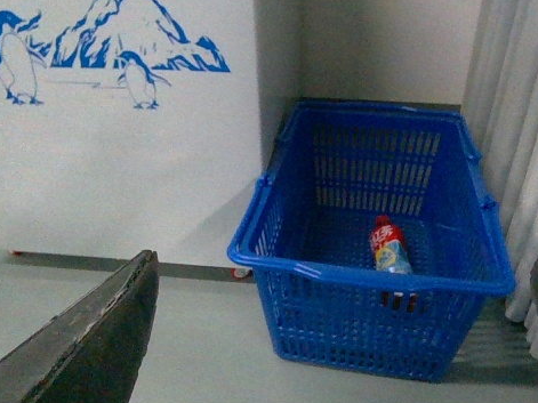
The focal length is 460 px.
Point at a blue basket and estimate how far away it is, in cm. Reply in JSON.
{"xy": [353, 161], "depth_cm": 93.3}
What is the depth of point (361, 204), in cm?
97.4
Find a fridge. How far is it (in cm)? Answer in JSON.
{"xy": [119, 26], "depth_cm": 58.6}
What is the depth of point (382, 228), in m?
0.848
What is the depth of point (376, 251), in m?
0.827
